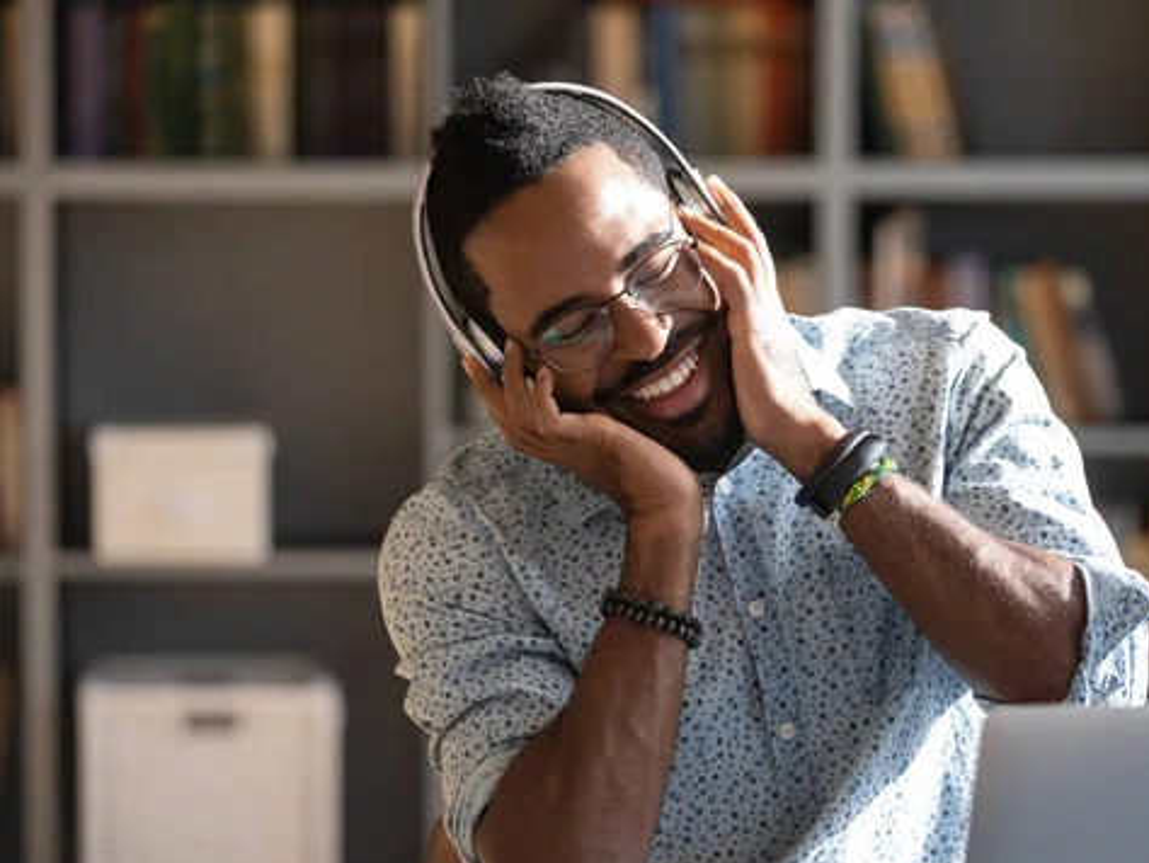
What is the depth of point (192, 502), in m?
5.70
